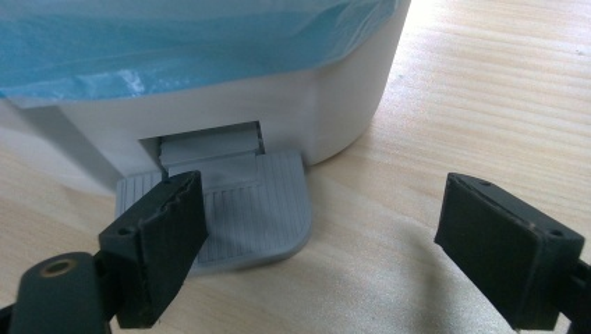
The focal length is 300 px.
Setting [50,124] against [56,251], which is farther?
[56,251]

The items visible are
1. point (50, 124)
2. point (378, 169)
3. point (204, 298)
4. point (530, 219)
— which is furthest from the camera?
point (378, 169)

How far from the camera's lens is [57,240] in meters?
0.118

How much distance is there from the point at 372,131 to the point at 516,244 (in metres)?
0.089

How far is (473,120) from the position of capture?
0.489ft

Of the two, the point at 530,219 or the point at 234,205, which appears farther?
the point at 234,205

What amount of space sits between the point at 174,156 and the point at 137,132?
0.56 inches

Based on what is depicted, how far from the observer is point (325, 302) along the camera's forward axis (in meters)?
0.106

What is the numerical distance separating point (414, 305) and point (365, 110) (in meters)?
0.076

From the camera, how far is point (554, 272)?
2.40 inches

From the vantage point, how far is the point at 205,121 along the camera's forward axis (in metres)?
0.104

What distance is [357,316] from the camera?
0.103 m

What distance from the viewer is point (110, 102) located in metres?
0.087

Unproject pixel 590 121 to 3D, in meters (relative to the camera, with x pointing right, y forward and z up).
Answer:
(0.144, 0.146, 0.022)

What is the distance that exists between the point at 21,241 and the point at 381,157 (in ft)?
0.501

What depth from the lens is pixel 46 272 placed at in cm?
5.5

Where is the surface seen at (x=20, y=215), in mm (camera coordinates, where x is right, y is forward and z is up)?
(-114, 125, -20)

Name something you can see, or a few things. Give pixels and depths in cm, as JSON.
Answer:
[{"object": "grey foot pedal", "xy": [243, 205], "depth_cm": 10.0}]
